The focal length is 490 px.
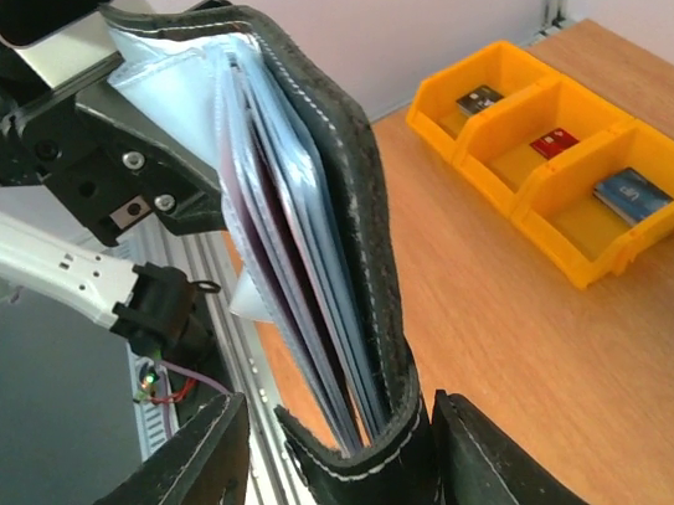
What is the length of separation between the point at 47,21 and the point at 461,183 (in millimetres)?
580

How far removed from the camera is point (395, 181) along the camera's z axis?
70.6 cm

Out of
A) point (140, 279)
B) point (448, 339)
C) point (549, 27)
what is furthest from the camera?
point (549, 27)

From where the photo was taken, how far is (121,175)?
200mm

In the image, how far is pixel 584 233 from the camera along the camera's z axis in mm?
576

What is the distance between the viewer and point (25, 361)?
0.686m

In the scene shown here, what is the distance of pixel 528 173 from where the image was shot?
64.9 cm

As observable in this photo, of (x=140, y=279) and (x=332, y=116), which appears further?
(x=140, y=279)

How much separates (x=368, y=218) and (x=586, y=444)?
1.568ft

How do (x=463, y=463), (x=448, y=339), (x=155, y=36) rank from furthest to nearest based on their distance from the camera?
(x=448, y=339)
(x=155, y=36)
(x=463, y=463)

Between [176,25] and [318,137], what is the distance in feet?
0.190

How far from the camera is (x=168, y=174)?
0.601ft

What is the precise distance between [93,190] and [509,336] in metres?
0.456

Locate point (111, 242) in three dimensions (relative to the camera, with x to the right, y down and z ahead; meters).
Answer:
(-0.099, -0.004, 0.214)

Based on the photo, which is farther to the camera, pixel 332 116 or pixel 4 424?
pixel 4 424

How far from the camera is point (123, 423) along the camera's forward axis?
1.936 ft

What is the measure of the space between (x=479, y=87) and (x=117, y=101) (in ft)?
2.213

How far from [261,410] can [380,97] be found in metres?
0.557

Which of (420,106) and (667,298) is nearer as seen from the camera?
(667,298)

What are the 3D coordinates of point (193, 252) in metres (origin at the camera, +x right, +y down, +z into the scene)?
(-0.214, 0.000, 0.725)

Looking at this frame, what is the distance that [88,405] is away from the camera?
61.6cm

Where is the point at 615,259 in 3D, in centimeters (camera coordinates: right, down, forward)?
(28.5, 0.8, 49.7)

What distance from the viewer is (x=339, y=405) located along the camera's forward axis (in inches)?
3.32
